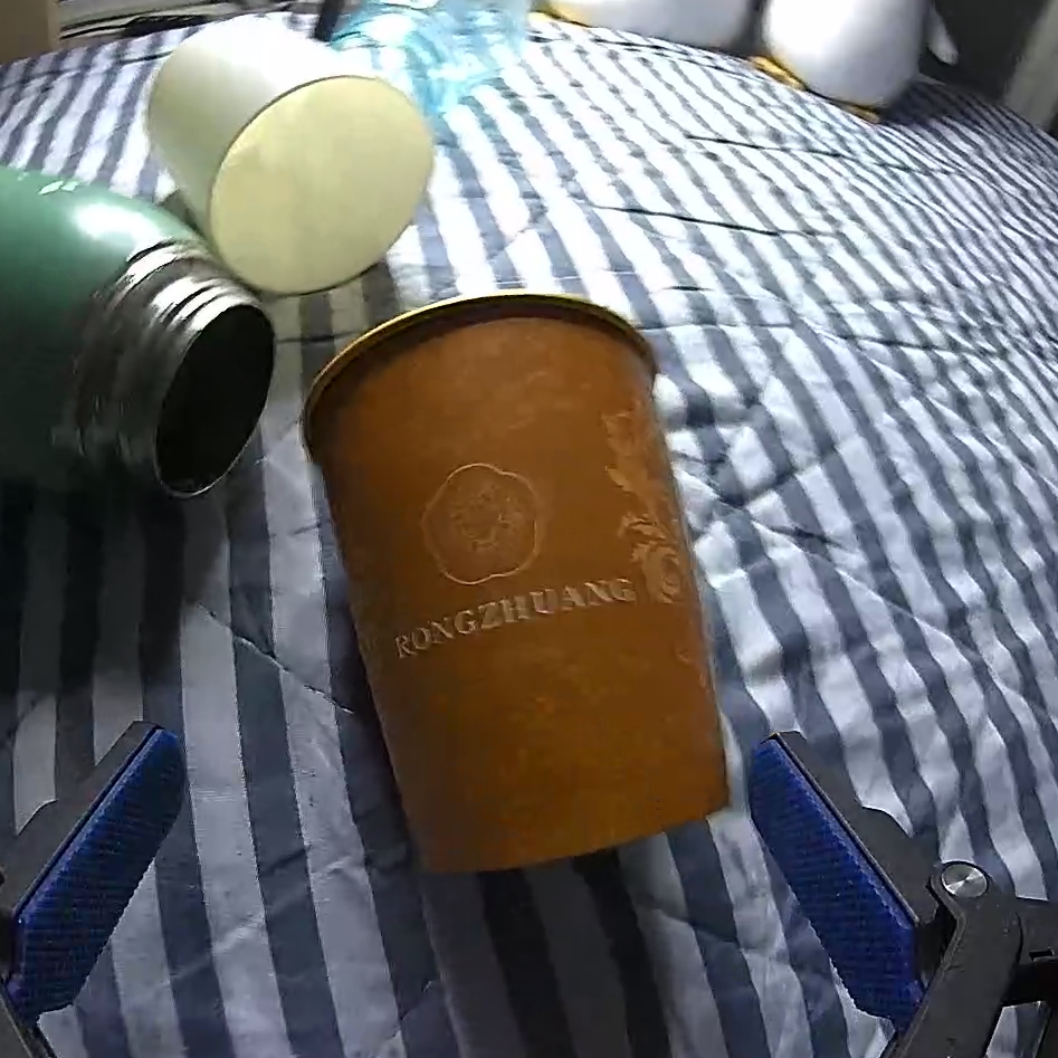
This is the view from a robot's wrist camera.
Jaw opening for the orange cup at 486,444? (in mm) approx. 55 mm
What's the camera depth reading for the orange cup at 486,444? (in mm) approx. 103 mm
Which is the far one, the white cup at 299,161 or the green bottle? the white cup
